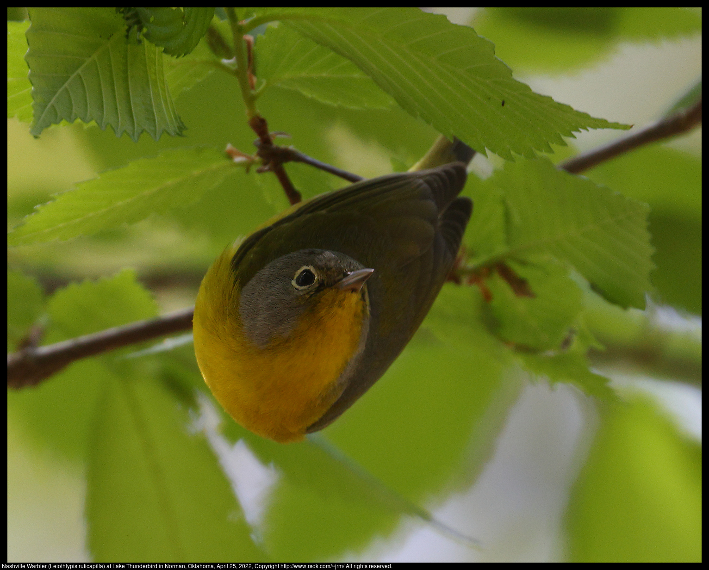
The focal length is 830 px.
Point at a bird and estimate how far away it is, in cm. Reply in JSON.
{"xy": [327, 298], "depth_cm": 18.2}
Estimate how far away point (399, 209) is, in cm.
22.0
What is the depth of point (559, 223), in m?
0.201
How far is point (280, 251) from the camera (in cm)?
19.7
